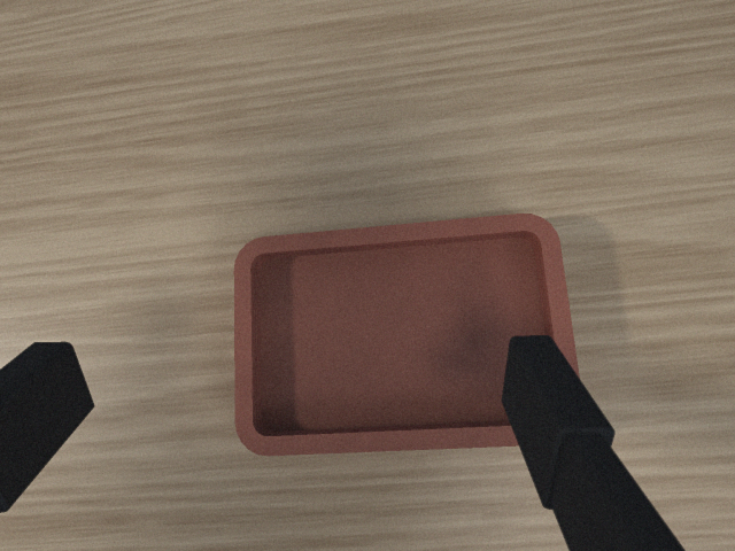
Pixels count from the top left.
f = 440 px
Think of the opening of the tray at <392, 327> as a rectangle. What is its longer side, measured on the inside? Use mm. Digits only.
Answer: 101
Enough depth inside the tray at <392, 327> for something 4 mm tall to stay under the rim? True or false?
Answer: True
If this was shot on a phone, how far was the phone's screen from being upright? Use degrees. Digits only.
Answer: 78
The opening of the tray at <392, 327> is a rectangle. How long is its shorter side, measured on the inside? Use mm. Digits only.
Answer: 63
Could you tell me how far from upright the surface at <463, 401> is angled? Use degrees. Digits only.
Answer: 90
